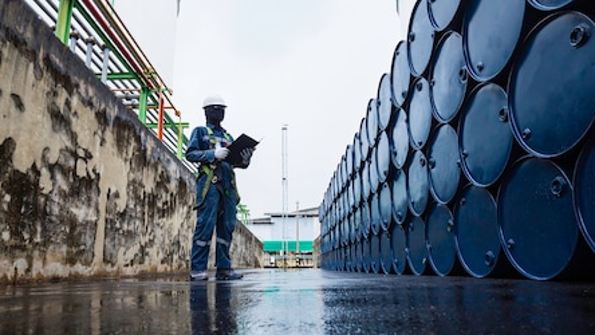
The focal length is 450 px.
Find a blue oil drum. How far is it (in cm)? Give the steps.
Pixel: (558, 85)
Opposite edges: (540, 156), (575, 12)
Size in the image = sqrt((575 - 540)^2 + (156 - 12)^2) = 148 px
Physical size: about 64.7 cm
Distance = focal length * physical size / size in the image = 450 * 64.7 / 148 = 196.7 cm
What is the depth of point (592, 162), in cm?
185.3
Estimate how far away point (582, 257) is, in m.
1.92
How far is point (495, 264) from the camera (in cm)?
242.0
